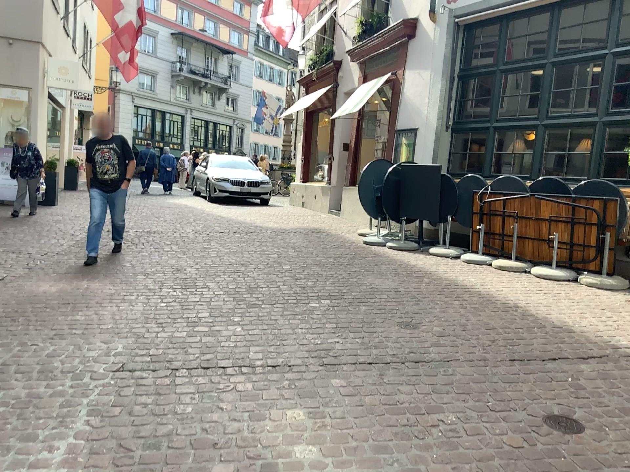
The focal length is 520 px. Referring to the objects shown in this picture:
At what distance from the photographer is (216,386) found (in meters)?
2.83

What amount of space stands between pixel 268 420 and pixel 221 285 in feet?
8.17

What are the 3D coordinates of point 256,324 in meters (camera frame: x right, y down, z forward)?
(-0.40, 0.65, 3.83)

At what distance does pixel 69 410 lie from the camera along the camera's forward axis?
8.27 feet

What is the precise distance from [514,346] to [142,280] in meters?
3.25

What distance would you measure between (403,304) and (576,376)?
5.21 ft

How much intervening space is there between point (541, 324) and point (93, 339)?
3.23 meters

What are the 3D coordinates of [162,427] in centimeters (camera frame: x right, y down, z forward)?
(-68, 88, 240)

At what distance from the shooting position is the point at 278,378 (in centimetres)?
294

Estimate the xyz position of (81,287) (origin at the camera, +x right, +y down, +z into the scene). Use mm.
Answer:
(-1995, 449, 4570)

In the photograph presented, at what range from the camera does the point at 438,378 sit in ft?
9.80

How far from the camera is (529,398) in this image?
9.10 ft

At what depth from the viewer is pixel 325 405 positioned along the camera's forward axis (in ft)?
8.69

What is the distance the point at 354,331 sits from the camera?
3740 mm

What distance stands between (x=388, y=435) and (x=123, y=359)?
1.66 m

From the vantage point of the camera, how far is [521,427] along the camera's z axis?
247 centimetres

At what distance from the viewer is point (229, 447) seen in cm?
226
